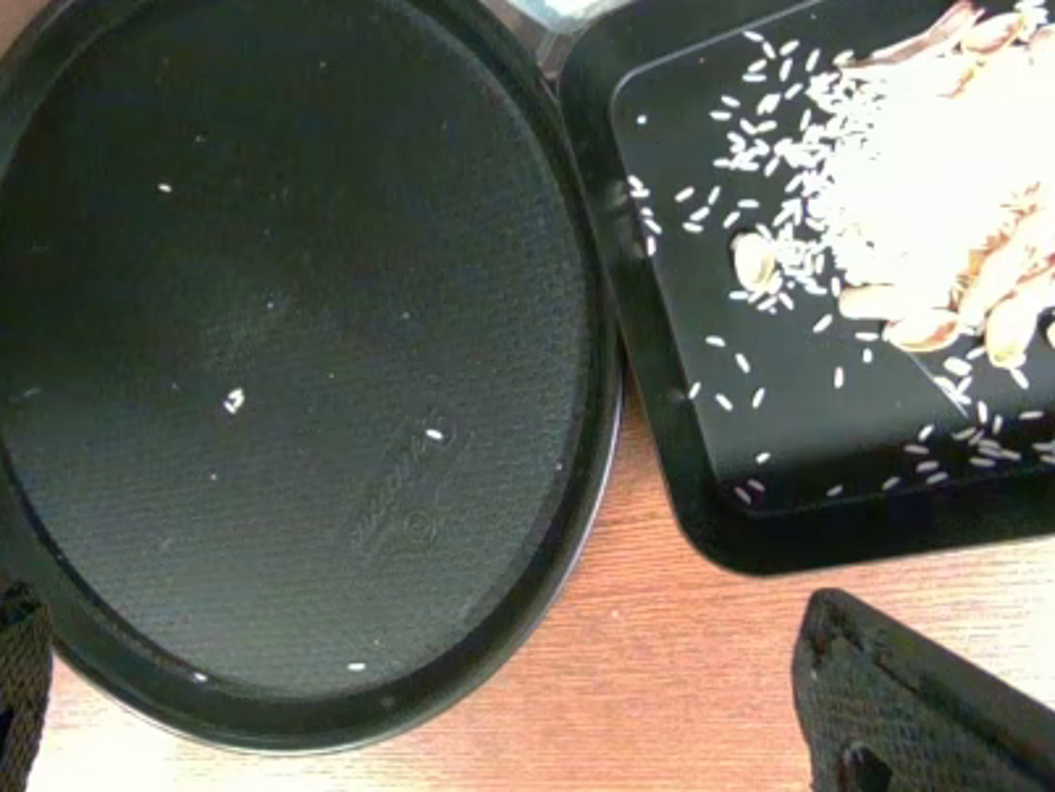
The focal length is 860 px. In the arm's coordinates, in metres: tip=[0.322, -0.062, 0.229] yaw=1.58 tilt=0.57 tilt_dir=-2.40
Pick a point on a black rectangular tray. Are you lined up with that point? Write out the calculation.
Black rectangular tray: at (835, 504)
Where the gripper would land: (670, 408)
Offset right in the picture ~ 0.054 m
Offset up in the picture ~ -0.031 m
Picture right, in the arm's axes = (cos(yaw), sin(yaw)) = (cos(1.58), sin(1.58)) = (-0.009, 1.000)
Picture up, in the arm's axes = (-sin(yaw), cos(yaw)) = (-1.000, -0.009)
Move = offset right * picture right + offset up * picture up = 0.054 * (-0.009, 1.000) + (-0.031) * (-1.000, -0.009) = (0.031, 0.054) m
Target = tip + move = (0.322, -0.062) + (0.031, 0.054) = (0.353, -0.008) m
Distance to move = sqrt(0.031**2 + 0.054**2) = 0.062 m
Lined up (within 0.02 m)? 0.062 >= 0.02, so no
